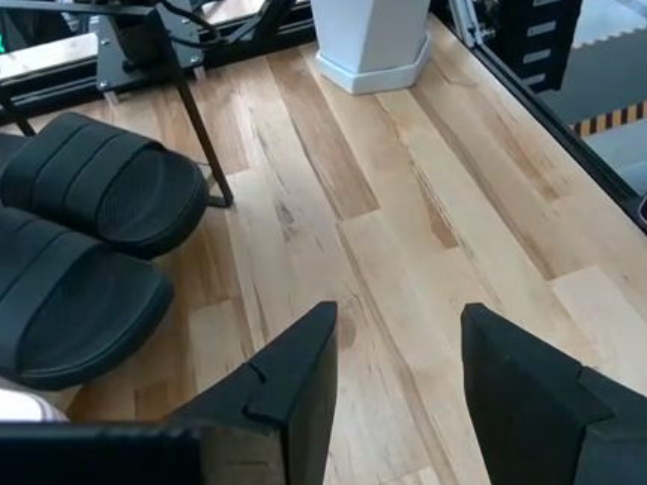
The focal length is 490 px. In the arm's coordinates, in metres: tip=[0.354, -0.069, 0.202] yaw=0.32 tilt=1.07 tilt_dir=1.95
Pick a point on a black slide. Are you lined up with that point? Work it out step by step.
Black slide: pixel (44, 308)
Spot straight below the gripper: below the picture
Gap right in the picture ~ -0.214 m
Gap up in the picture ~ 0.102 m
Picture right, in the arm's axes = (cos(yaw), sin(yaw)) = (cos(0.32), sin(0.32)) = (0.949, 0.315)
Picture up, in the arm's axes = (-sin(yaw), cos(yaw)) = (-0.315, 0.949)
Move = gap right * picture right + gap up * picture up = -0.214 * (0.949, 0.315) + 0.102 * (-0.315, 0.949) = (-0.235, 0.029) m
Target = tip + move = (0.354, -0.069) + (-0.235, 0.029) = (0.119, -0.040) m
Length of the move = sqrt((-0.235)**2 + 0.029**2) = 0.237 m
Lined up (within 0.02 m)? 0.237 >= 0.02, so no
